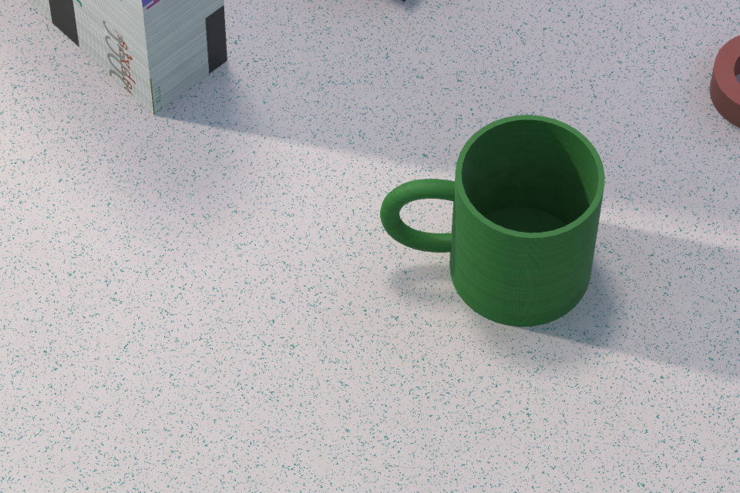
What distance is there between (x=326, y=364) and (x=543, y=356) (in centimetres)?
11.0

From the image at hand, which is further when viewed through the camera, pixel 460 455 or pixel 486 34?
pixel 486 34

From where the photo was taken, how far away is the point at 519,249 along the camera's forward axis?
49.90 inches

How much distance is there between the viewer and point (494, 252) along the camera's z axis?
1.28m

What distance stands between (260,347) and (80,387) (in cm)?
9.3

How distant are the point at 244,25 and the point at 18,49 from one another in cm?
12.5

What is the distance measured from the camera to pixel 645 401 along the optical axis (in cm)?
130.5

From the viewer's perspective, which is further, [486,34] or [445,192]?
[486,34]

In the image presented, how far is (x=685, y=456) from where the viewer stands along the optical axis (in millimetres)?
1288

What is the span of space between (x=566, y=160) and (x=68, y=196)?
266 millimetres

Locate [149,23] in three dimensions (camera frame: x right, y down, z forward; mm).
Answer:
(-114, -115, 1334)

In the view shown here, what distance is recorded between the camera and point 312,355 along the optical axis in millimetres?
1317

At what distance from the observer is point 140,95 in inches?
54.92

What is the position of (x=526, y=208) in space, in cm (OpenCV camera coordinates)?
(8.2, -2.0, 136.3)

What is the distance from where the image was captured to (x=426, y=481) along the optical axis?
1.28 metres

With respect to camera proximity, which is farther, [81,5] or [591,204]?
[81,5]

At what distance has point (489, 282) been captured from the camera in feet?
4.27

